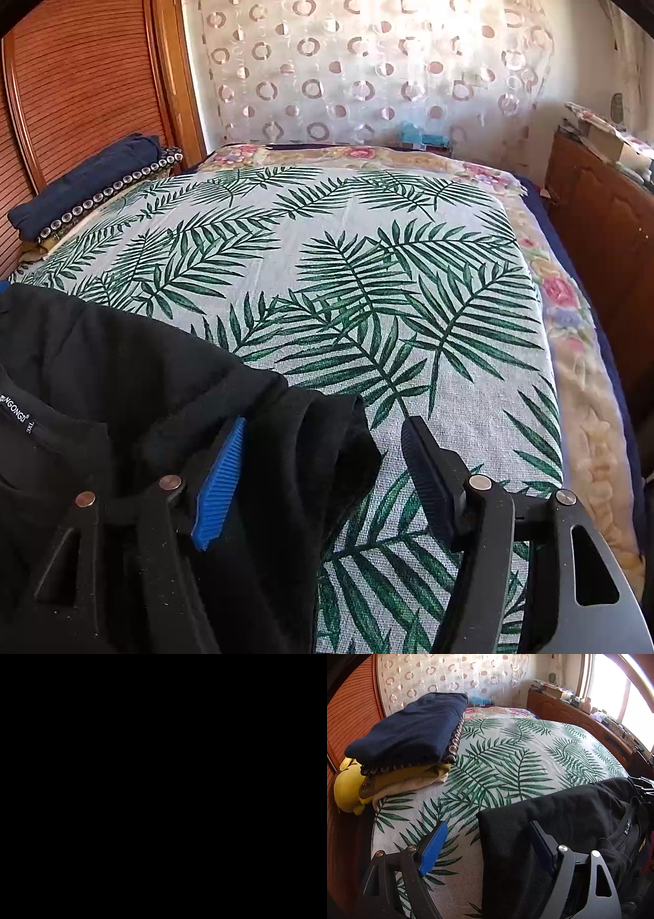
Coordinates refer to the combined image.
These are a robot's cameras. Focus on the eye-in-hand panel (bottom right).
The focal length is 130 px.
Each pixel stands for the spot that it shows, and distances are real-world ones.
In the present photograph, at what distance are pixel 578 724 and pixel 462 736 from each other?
1572mm

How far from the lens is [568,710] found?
1.112m

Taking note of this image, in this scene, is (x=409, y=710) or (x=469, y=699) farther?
(x=469, y=699)

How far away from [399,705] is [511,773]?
2076 mm

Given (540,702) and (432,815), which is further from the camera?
(540,702)

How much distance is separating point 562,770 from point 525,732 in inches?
5.42

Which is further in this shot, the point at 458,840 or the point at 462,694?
the point at 462,694

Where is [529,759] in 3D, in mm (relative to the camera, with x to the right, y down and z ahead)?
(72, -56, 205)

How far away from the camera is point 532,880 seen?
0.087 meters

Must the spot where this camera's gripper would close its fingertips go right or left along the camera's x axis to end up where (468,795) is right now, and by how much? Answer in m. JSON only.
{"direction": "left", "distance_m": 0.023}

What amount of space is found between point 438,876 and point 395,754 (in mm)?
136

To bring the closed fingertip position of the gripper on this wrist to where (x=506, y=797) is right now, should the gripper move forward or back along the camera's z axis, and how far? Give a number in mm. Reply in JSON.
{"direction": "forward", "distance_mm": 24}

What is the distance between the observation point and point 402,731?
124mm

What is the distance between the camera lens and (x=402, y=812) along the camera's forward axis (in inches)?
5.27

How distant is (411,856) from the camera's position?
0.202 feet

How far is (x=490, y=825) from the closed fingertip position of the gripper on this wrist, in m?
0.015

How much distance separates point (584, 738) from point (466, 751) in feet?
1.333

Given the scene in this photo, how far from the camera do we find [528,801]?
0.438 ft

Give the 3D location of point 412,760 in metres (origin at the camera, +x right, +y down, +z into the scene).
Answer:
(-0.086, -0.035, 0.123)

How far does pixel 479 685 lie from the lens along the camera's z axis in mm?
1400

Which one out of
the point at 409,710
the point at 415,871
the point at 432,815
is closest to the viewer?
the point at 415,871

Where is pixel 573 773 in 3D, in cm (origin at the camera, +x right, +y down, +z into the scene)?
(15.7, -3.2, 19.1)

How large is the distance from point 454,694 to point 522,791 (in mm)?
289

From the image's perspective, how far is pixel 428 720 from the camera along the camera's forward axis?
140 millimetres

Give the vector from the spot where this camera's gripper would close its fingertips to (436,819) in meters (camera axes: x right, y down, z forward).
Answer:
(-0.058, -0.003, 0.002)

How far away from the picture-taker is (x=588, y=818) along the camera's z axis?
11.7cm

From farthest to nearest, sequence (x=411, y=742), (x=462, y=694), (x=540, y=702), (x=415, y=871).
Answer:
(x=540, y=702) > (x=462, y=694) > (x=411, y=742) > (x=415, y=871)
